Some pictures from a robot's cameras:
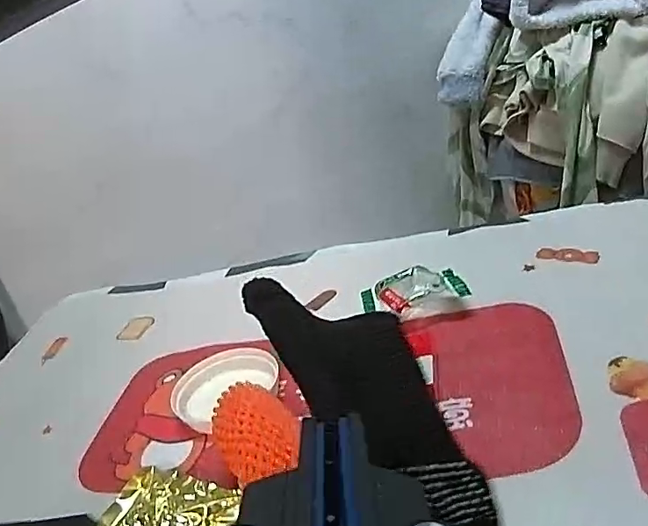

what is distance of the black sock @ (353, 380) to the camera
The black sock @ (353, 380) sits about 15.3 centimetres away.

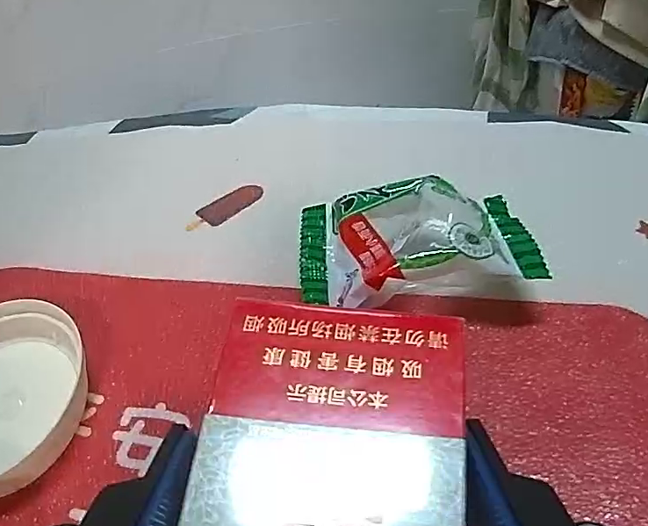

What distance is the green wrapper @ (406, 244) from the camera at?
18.8 centimetres or so.

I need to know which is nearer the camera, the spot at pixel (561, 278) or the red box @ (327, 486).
The red box @ (327, 486) is nearer the lens.

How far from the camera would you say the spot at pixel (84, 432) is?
Its depth is about 17.0 centimetres.

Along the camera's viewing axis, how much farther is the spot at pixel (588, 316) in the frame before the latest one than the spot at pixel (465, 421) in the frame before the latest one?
Close to 5.1 centimetres.

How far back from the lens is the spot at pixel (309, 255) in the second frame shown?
Maybe 20.9 centimetres.

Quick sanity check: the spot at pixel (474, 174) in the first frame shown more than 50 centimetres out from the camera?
yep

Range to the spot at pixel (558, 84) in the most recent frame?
Roughly 66.4 centimetres from the viewpoint.

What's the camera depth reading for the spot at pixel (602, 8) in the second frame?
Its depth is about 51.2 centimetres.

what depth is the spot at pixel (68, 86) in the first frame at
About 109.9 centimetres from the camera.

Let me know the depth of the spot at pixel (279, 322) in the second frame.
Approximately 12.4 centimetres.

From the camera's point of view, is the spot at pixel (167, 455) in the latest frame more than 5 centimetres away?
yep

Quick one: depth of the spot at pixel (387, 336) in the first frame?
Somewhere near 16.3 centimetres.

